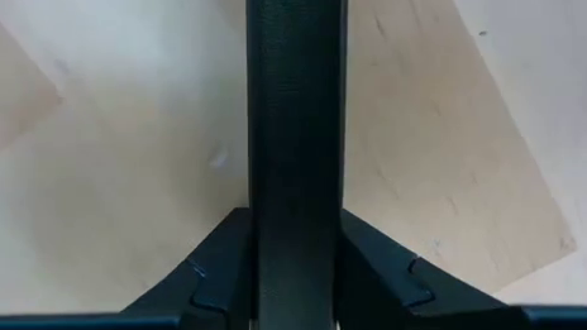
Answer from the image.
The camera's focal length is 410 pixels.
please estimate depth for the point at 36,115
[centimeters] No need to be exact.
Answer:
The distance between the camera and the point at 36,115 comes out to 10 centimetres.
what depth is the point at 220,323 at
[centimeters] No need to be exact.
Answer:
In camera coordinates, the point at 220,323 has a depth of 5 centimetres.
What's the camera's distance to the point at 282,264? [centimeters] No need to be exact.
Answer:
Along the camera's viewing axis, the point at 282,264 is 9 centimetres out.
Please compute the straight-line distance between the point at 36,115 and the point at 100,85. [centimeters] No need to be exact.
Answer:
The straight-line distance between the point at 36,115 and the point at 100,85 is 2 centimetres.
